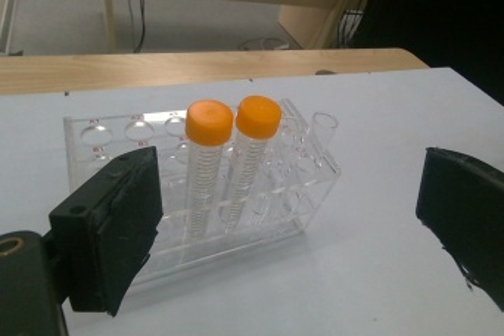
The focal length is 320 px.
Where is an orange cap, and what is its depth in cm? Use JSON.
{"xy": [260, 112], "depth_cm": 15.0}
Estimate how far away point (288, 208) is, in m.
0.228
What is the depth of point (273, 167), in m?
0.200
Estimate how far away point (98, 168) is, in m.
0.171
